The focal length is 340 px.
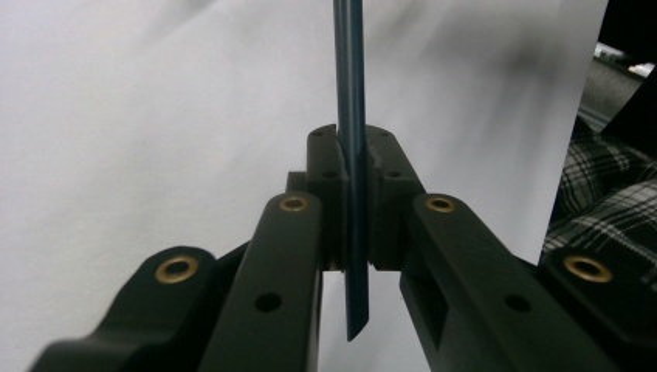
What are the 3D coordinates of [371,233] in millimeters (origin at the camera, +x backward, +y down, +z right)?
(-93, 13, 12)

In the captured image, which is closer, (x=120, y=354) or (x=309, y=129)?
(x=120, y=354)

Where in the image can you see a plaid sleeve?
(605,192)

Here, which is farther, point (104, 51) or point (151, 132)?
point (104, 51)

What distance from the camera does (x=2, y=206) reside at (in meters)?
0.16

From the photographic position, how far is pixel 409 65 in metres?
0.25

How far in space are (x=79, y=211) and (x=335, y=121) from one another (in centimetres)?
14.8

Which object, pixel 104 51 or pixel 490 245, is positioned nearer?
pixel 490 245

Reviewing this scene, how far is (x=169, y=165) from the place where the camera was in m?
0.19

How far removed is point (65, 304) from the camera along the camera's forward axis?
0.486 ft

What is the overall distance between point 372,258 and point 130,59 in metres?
0.21

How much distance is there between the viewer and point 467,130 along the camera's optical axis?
0.23m

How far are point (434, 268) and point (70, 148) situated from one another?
20.3 cm

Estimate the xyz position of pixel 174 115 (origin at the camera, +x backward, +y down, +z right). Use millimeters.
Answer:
(-202, -43, -93)

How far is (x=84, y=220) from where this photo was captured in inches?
6.54

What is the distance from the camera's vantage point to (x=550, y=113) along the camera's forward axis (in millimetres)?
242

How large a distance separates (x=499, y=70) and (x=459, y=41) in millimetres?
40

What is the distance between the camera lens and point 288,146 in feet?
0.66

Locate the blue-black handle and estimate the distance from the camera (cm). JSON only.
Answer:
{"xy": [352, 117], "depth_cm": 9.6}
